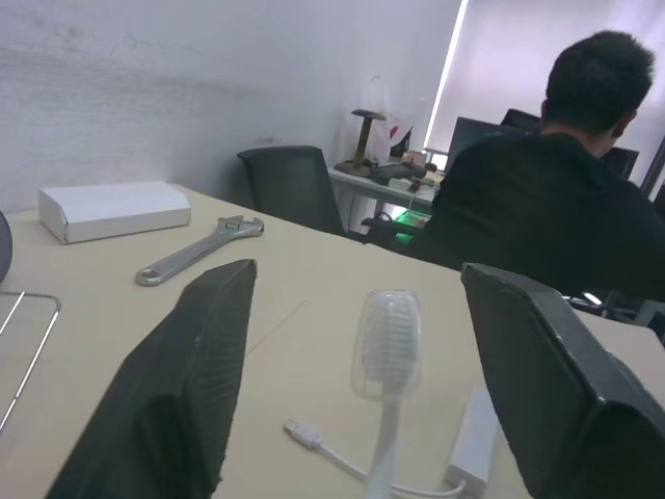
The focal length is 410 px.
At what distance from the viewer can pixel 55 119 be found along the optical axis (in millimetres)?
715

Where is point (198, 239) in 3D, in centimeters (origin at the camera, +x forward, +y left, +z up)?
(70.8, 23.2, 2.0)

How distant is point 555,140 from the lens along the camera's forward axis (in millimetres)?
872

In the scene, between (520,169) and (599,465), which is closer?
(599,465)

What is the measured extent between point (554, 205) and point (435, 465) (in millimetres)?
702

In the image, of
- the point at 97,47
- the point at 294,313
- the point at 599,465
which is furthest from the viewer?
the point at 97,47

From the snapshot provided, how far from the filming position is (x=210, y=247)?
2.154ft

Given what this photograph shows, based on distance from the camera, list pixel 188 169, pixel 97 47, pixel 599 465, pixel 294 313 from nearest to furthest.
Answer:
pixel 599 465 < pixel 294 313 < pixel 97 47 < pixel 188 169

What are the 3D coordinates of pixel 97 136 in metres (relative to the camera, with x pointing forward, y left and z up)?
(0.791, 0.461, 0.224)

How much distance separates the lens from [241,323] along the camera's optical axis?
91mm

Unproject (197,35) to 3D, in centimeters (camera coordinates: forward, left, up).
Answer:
(91.3, 30.4, 48.6)

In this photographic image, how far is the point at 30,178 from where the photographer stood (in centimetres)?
70.7

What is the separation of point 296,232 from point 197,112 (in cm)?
41.9

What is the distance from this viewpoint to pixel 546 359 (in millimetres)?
67

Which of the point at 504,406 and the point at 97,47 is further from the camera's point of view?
the point at 97,47

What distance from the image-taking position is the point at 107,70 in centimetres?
76.9

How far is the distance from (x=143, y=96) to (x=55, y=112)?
0.610 feet

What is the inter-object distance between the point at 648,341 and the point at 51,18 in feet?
3.808

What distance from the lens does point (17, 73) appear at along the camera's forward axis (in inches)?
25.43

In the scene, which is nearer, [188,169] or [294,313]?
[294,313]

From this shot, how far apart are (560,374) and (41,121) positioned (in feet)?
2.840

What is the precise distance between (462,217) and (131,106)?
749mm

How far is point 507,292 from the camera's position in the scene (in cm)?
8.2
